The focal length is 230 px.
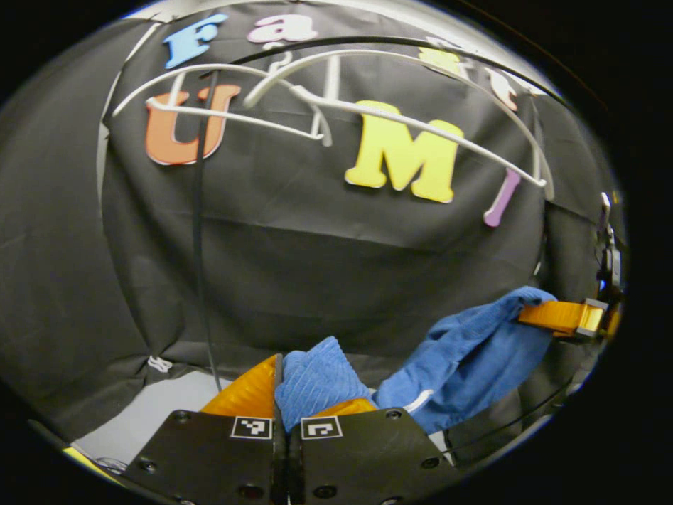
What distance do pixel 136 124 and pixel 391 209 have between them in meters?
0.819

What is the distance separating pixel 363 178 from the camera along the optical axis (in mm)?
564

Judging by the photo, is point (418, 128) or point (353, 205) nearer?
point (418, 128)

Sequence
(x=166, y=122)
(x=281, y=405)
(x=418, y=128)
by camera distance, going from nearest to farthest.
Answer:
(x=281, y=405), (x=418, y=128), (x=166, y=122)

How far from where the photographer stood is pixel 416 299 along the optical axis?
0.724 m

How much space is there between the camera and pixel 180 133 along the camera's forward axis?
43.4cm

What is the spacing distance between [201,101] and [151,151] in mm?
221

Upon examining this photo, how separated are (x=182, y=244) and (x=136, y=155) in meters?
0.366

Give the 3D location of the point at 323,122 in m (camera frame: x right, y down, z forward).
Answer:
(-0.010, -0.271, 0.356)

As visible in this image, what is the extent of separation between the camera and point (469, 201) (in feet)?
1.877

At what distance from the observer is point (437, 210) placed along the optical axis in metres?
0.591

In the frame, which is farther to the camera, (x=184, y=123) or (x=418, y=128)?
(x=184, y=123)

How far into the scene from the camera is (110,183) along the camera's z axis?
417mm

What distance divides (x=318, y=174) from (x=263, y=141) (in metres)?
0.173

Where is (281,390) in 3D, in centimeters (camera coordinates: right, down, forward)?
(-2.2, 7.3, 8.6)

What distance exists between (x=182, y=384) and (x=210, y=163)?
103.6 centimetres

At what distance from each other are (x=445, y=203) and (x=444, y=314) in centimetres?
45.3

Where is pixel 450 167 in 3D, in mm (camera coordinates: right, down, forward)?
(332, -265, 541)

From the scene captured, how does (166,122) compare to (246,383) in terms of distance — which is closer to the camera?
(246,383)

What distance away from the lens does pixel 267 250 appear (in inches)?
23.87

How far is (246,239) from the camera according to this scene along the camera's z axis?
585 mm

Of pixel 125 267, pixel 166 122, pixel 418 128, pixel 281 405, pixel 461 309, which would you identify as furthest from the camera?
pixel 461 309

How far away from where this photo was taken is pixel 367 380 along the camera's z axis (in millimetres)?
903
